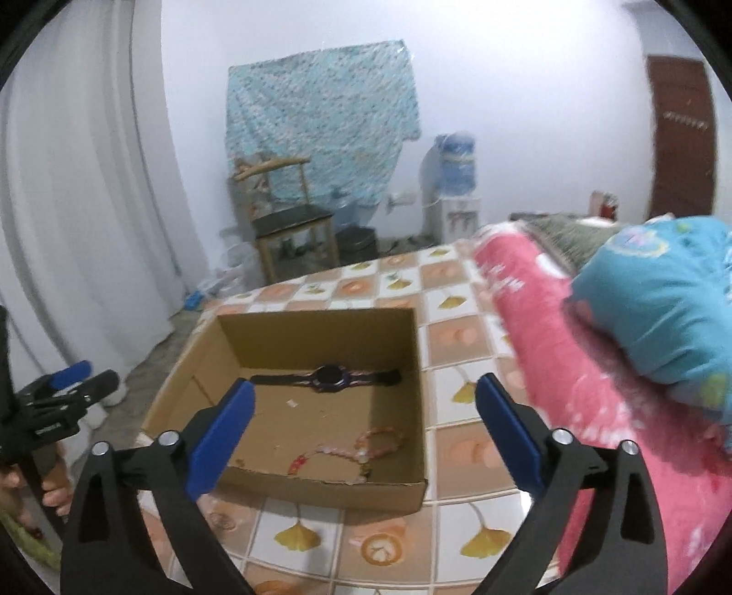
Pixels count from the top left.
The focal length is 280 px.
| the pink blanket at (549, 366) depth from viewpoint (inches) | 13 |
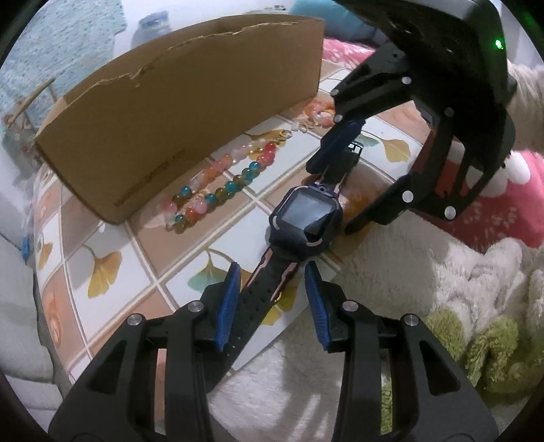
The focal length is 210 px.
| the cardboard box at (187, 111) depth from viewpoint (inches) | 6 |
